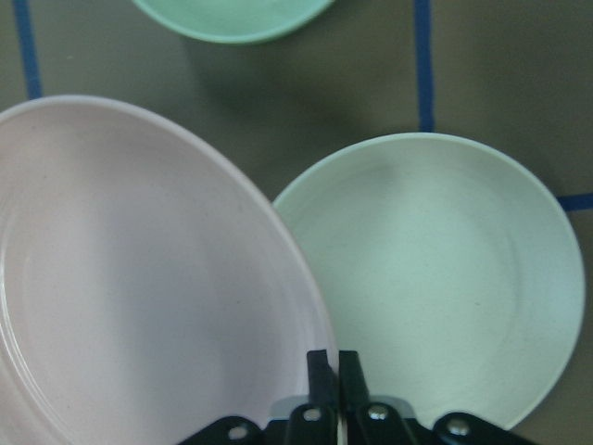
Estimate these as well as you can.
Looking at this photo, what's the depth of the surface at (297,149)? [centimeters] 25.9
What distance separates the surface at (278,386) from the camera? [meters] 0.172
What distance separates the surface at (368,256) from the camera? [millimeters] 258
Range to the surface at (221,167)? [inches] 5.9
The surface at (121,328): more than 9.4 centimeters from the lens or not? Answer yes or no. Yes.
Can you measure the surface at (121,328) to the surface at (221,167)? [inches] 3.7
